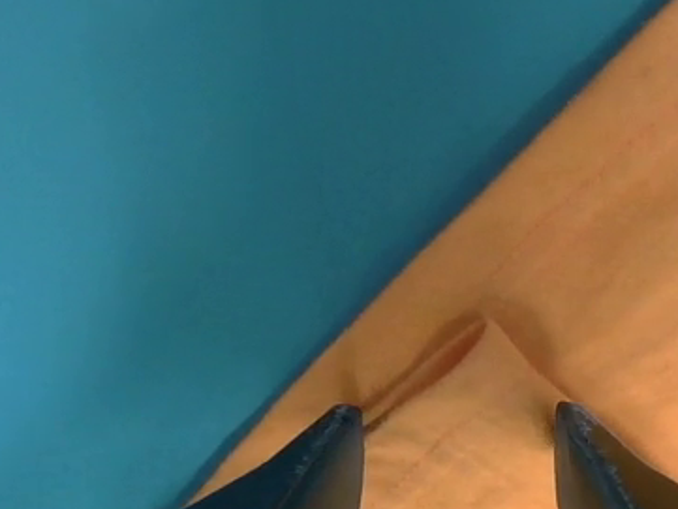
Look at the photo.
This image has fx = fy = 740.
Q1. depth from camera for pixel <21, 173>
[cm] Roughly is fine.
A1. 14 cm

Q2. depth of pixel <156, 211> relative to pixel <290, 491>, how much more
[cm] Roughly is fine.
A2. 4 cm

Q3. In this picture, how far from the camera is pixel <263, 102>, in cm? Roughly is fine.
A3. 13 cm

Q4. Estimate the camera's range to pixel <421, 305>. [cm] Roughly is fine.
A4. 14 cm

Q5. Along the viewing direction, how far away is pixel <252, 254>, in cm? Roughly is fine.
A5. 14 cm

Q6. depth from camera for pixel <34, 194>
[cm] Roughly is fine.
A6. 14 cm

